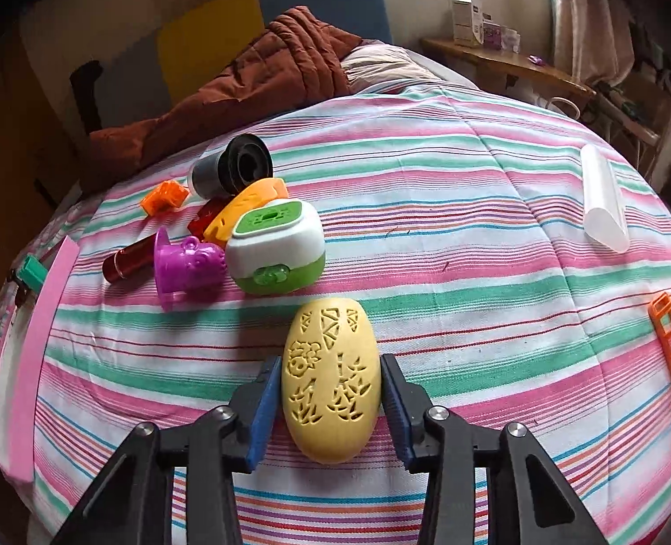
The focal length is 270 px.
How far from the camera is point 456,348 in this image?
12.1 centimetres

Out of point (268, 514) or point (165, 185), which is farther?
point (165, 185)

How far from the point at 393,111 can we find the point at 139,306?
33.2 centimetres

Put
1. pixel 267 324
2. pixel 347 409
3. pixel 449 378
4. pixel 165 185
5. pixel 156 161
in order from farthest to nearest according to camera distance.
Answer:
pixel 156 161
pixel 165 185
pixel 267 324
pixel 449 378
pixel 347 409

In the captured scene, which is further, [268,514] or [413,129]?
[413,129]

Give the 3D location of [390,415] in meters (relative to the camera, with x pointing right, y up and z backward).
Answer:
(0.020, -0.052, -0.089)

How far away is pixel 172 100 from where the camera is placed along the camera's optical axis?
0.671 meters

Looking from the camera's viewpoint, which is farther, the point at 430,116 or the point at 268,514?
the point at 430,116

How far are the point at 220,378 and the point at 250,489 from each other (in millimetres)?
61

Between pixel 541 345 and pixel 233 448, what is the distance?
149mm

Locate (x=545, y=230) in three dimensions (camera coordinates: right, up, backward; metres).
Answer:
(0.154, 0.034, -0.155)

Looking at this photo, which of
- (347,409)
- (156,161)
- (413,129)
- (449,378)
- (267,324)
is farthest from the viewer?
(156,161)

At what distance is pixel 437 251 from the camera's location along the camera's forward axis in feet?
0.522

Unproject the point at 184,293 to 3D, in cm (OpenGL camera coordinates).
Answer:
(-10.5, -1.3, -16.9)

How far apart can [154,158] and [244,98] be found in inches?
6.36

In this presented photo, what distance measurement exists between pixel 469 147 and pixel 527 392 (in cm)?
22.5

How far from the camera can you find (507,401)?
0.099 metres

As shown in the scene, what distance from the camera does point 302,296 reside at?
0.154m

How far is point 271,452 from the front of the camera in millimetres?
102

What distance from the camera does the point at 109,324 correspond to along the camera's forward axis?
0.162 metres

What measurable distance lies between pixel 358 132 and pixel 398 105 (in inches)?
3.90

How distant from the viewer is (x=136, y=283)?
7.26 inches

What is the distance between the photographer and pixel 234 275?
0.412ft
